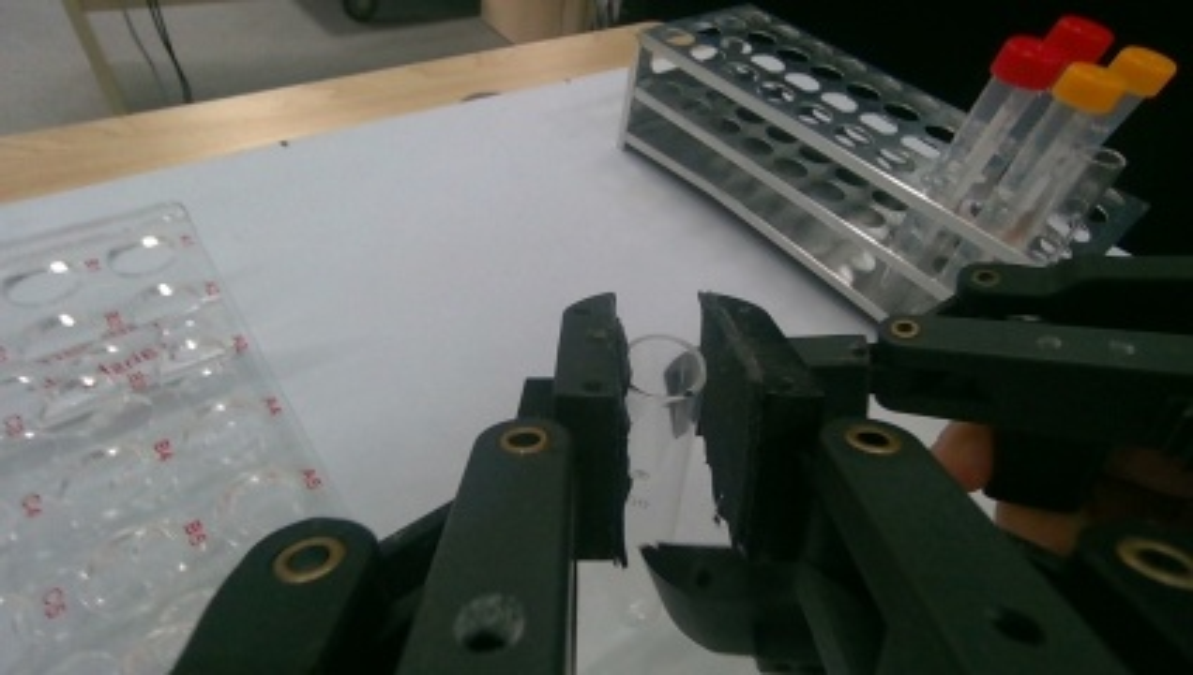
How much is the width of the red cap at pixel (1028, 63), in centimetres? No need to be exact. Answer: Around 2 cm
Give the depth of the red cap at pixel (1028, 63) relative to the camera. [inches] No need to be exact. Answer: Around 9 in
